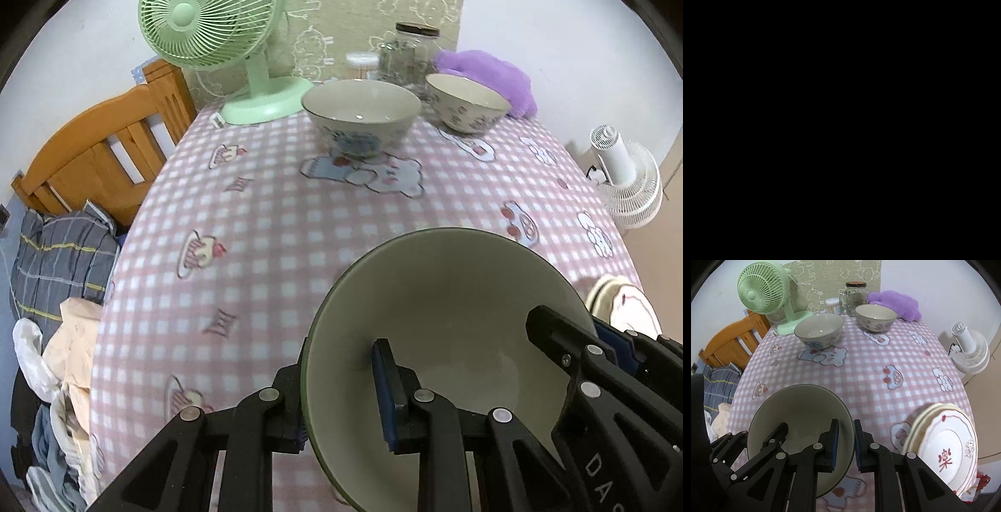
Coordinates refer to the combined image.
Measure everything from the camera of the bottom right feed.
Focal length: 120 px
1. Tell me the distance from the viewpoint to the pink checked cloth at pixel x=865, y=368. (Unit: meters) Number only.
0.263
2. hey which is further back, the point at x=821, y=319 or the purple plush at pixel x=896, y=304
purple plush at pixel x=896, y=304
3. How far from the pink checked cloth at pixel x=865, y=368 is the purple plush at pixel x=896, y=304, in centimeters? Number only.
32.2
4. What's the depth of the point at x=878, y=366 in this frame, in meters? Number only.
0.265
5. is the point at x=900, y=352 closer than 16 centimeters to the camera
no
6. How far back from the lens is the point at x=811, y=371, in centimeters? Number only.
26.8
